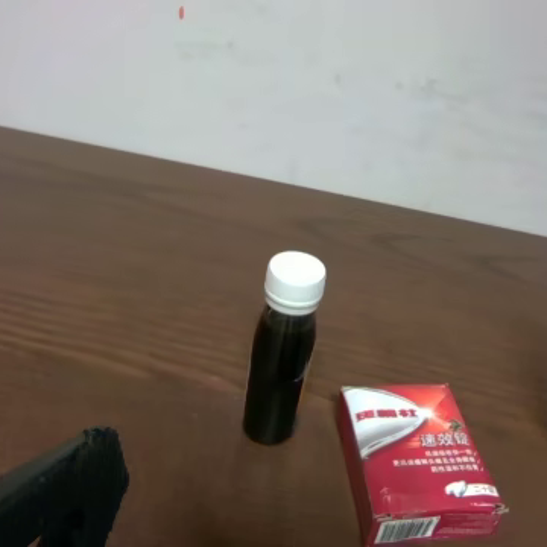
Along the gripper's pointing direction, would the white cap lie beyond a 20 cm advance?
No
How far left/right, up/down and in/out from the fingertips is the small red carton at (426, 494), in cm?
4.0 right, 13.3 down, 10.0 forward
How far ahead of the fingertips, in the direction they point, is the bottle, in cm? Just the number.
13.9
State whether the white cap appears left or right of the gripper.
left
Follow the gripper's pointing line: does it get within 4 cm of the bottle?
No
